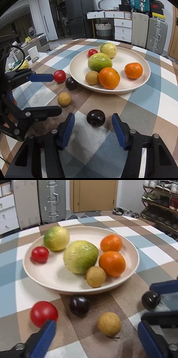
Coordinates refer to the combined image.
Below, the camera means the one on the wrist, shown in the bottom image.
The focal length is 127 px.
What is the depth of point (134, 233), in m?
0.332
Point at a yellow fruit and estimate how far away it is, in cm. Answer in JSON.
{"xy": [109, 323], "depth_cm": 12.0}
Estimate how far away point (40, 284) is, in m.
0.144
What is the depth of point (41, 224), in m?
1.402
